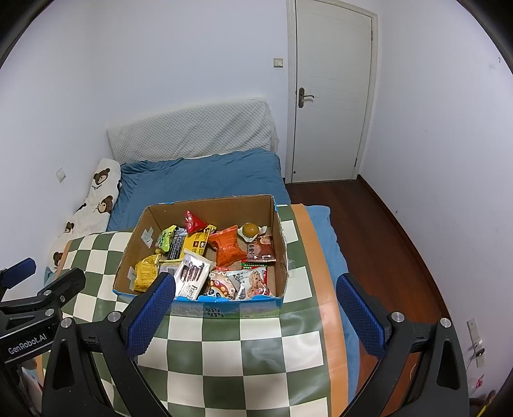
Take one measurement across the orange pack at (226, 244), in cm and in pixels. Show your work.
Physical size ≈ 8.5 cm
Edge pixels: (221, 230), (233, 263)
Size in pixels = √((233 − 221)² + (263 − 230)²) = 35 px
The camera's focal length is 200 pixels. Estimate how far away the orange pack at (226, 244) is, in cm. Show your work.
Distance = focal length × physical size / size in pixels = 200 × 8.5 / 35 = 48.6 cm
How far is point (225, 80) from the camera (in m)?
1.340
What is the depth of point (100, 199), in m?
1.121
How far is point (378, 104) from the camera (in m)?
1.443
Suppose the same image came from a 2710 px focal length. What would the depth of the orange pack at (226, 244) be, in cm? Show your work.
Distance = focal length × physical size / size in pixels = 2710 × 8.5 / 35 = 658.1 cm
